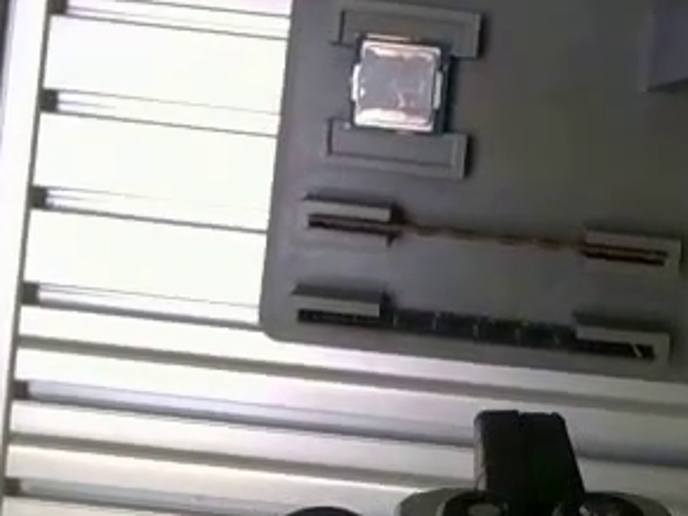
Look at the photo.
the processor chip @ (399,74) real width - 3.6 centimeters.
